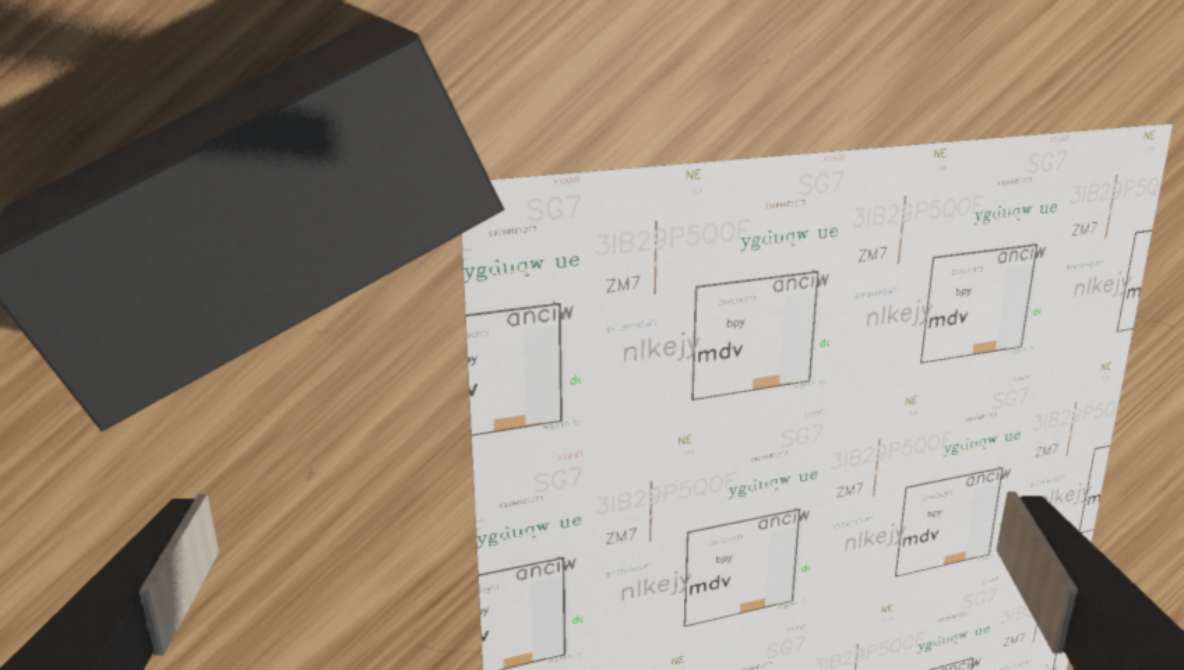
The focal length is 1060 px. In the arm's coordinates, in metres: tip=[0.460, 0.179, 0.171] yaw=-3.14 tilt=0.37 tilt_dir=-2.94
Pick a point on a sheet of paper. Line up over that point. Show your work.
Sheet of paper: pixel (796, 398)
Where the gripper would land: (380, 208)
Offset right in the image ≈ 0.109 m
Offset up in the image ≈ -0.064 m
Image right, in the arm's axes = (cos(yaw), sin(yaw)) = (cos(-3.14), sin(-3.14)) = (-1.000, -0.002)
Image up, in the arm's axes = (-sin(yaw), cos(yaw)) = (0.002, -1.000)
Move = offset right × image right + offset up × image up = 0.109 × (-1.000, -0.002) + (-0.064) × (0.002, -1.000) = (-0.109, 0.064) m
New position = tip + move = (0.460, 0.179) + (-0.109, 0.064) = (0.351, 0.243) m
Length of the move = √((-0.109)² + 0.064²) = 0.126 m
Lined up to begin with (within 0.02 m)? 0.126 ≥ 0.02, so no
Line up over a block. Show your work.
Block: pixel (240, 219)
Where the gripper would land: (380, 208)
Offset right in the image ≈ -0.031 m
Offset up in the image ≈ 0.011 m
Image right, in the arm's axes = (cos(yaw), sin(yaw)) = (cos(-3.14), sin(-3.14)) = (-1.000, -0.002)
Image up, in the arm's axes = (-sin(yaw), cos(yaw)) = (0.002, -1.000)
Move = offset right × image right + offset up × image up = -0.031 × (-1.000, -0.002) + 0.011 × (0.002, -1.000) = (0.031, -0.011) m
New position = tip + move = (0.460, 0.179) + (0.031, -0.011) = (0.491, 0.168) m
Length of the move = √(0.031² + (-0.011)²) = 0.033 m
Lined up to begin with (within 0.02 m)? 0.033 ≥ 0.02, so no
